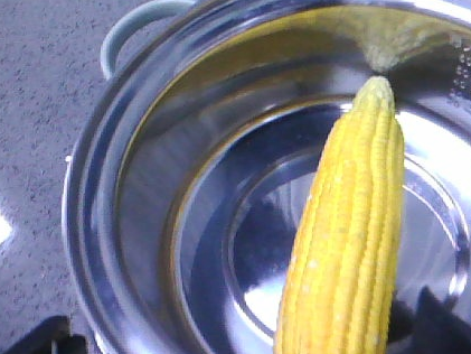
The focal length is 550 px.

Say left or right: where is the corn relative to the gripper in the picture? right
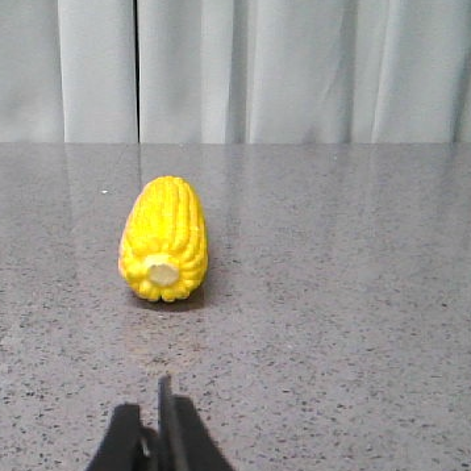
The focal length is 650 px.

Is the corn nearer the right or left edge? left
